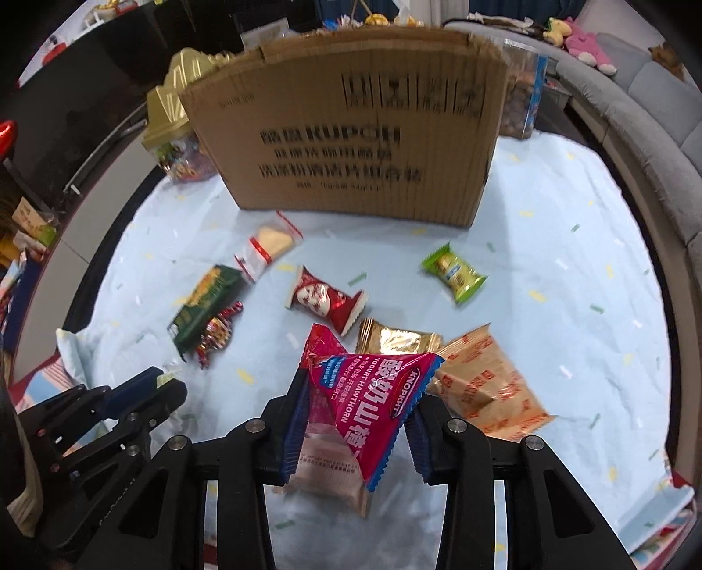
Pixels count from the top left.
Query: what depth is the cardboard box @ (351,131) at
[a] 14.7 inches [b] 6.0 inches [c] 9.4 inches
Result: [b]
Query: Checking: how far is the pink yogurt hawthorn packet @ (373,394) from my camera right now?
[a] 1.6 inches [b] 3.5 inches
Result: [b]
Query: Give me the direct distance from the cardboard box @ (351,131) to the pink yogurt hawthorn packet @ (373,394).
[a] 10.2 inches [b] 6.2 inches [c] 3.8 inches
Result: [b]
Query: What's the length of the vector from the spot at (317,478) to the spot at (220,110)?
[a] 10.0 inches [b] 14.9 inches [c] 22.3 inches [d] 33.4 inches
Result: [a]
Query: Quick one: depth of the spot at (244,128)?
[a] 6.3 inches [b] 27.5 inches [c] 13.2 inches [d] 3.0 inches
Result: [a]
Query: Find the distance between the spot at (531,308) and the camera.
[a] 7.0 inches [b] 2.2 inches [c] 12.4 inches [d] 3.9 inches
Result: [a]
